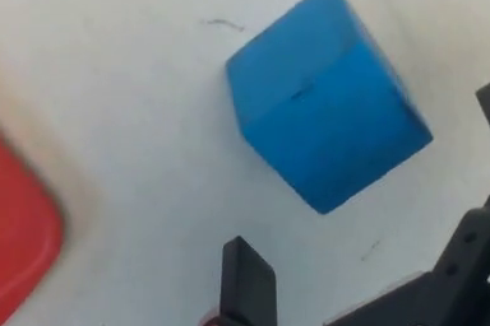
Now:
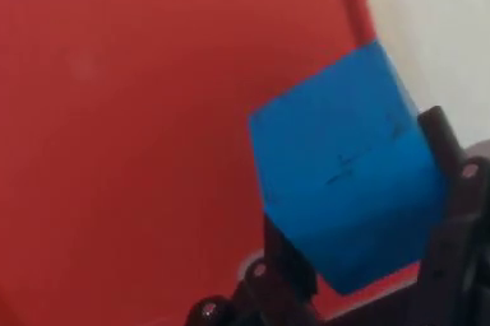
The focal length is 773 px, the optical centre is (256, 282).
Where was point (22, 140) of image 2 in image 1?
out of view
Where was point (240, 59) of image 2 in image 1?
out of view
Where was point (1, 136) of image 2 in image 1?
out of view
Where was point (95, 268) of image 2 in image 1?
out of view
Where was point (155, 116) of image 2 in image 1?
out of view
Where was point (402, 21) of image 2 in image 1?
out of view
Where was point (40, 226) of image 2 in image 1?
out of view
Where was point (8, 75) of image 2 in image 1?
out of view
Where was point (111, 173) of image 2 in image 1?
out of view
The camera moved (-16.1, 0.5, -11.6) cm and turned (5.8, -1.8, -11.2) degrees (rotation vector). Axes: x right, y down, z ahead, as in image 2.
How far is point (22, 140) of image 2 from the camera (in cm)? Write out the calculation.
Same point in image 1: out of view, so can't triangulate
Estimated depth ≈ 40.0 cm
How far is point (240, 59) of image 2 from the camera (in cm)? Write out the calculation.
Same point in image 1: out of view, so can't triangulate
Estimated depth ≈ 37.3 cm
